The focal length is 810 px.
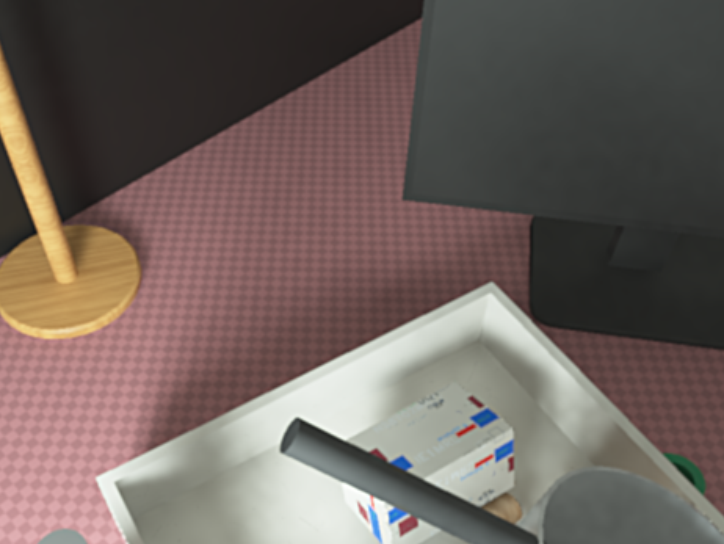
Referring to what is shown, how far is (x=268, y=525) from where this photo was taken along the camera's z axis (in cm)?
67.7

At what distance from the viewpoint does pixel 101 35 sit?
32.25 inches

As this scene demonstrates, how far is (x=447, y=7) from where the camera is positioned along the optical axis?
2.243ft

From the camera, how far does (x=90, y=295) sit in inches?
32.48

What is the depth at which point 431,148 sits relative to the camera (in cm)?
79.2

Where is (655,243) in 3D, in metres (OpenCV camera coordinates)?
(0.303, -0.028, 0.858)

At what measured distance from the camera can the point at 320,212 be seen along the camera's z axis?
37.06 inches

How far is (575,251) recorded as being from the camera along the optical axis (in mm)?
902

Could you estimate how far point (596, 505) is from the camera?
0.578 metres

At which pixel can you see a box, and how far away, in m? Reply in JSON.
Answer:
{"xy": [438, 453], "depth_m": 0.638}

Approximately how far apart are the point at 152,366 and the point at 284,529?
219 millimetres

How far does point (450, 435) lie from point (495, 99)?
30.3 cm

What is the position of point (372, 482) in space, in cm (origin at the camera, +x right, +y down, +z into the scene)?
(0.6, 11.5, 44.0)
